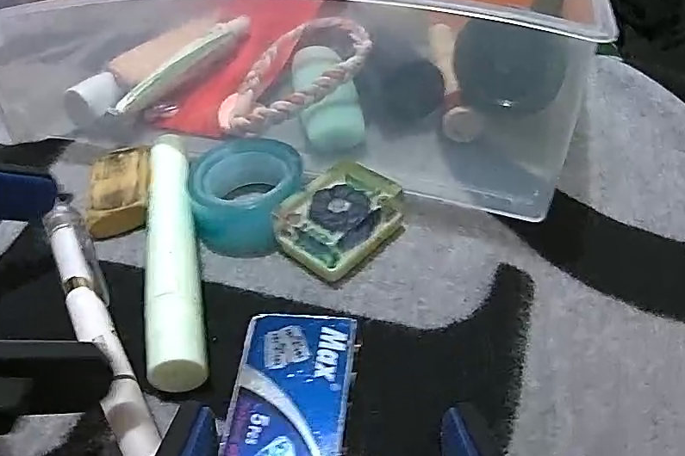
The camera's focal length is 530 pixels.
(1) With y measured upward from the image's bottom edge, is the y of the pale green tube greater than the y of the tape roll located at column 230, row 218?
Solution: no
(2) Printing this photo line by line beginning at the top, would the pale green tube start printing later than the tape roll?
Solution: yes
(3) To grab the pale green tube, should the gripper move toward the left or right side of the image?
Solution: left
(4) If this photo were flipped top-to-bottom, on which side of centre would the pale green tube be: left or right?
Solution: left
